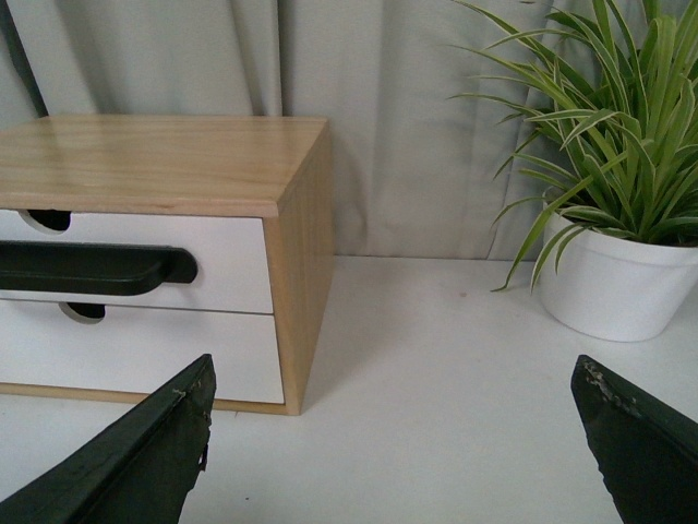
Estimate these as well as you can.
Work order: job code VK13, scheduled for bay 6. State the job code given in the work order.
VK13

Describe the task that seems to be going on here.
The gripper seems to be getting ready to open a drawer, though it isn't touching anything yet.

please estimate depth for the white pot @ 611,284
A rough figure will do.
447 millimetres

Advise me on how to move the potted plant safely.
Hold it by the pot and keep it upright, taking care not to pull or crush the leaves.

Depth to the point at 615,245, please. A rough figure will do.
424 millimetres

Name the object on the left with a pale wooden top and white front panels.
It is a small wooden cabinet with two drawers.

